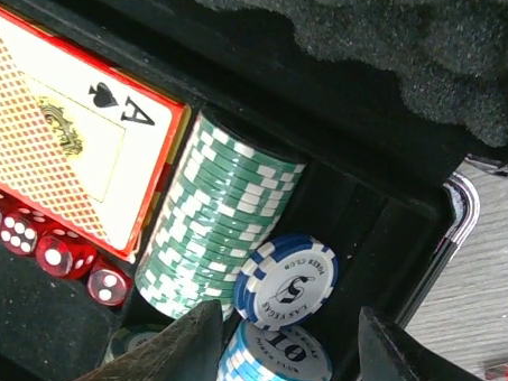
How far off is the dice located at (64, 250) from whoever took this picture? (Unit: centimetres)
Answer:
20 centimetres.
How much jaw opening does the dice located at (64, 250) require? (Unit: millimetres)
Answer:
23 millimetres.
